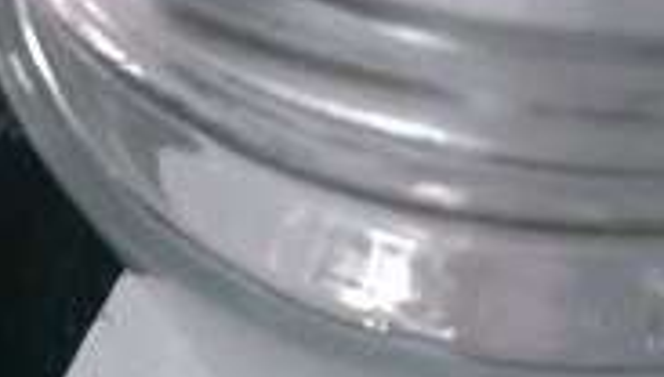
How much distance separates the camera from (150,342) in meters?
0.18

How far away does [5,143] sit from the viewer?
81 mm

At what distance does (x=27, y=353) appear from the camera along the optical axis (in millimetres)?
88

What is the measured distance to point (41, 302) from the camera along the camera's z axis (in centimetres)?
8.8
